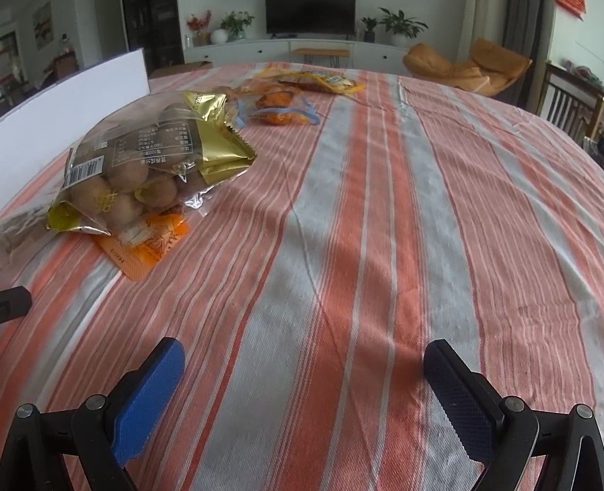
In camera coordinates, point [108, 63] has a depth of 0.33 metres.
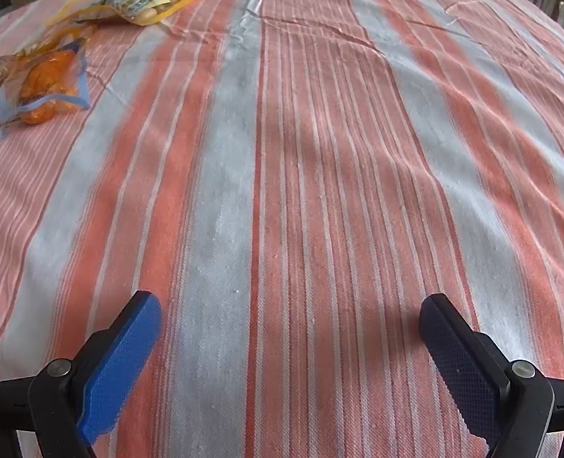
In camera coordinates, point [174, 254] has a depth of 0.13 metres.
